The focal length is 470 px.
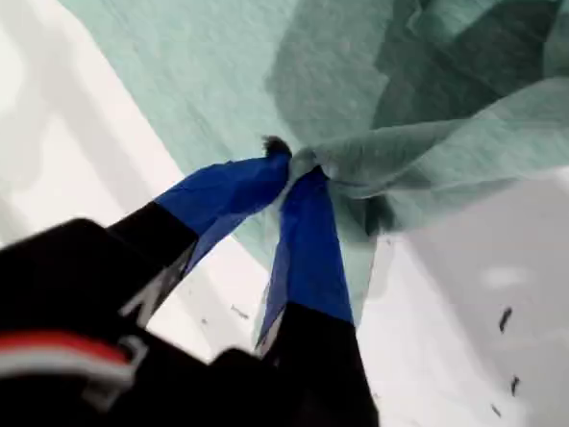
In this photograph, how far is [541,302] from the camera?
0.181 metres

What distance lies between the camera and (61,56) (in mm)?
308

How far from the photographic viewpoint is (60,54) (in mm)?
308

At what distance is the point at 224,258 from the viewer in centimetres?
28.7
